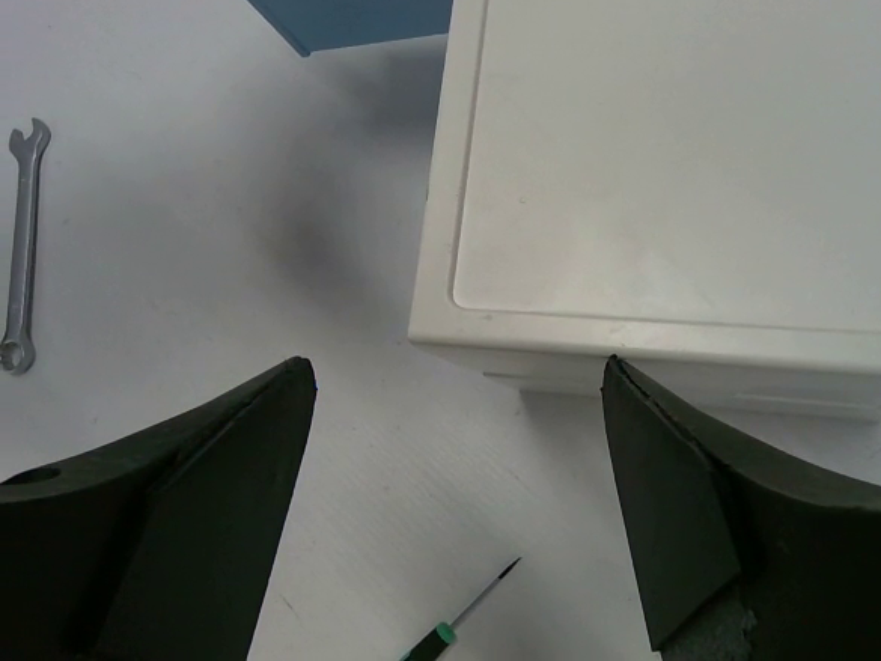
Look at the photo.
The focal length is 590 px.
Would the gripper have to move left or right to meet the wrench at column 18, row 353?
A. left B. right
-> A. left
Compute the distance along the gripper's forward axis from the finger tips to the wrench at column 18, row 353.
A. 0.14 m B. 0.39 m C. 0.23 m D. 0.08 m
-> A. 0.14 m
